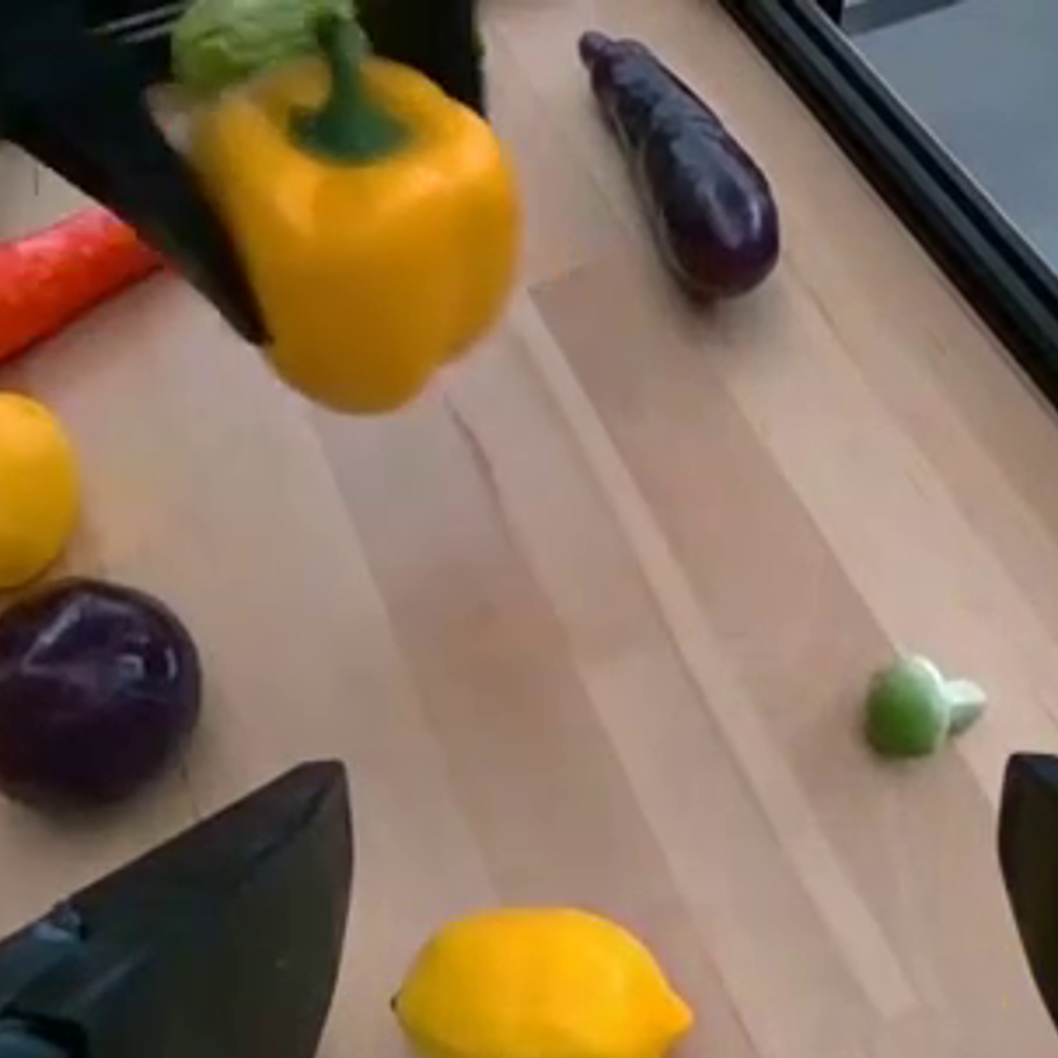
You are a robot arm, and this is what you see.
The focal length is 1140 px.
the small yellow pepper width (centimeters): 7
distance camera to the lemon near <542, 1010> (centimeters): 26
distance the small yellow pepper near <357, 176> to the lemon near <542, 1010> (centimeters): 19
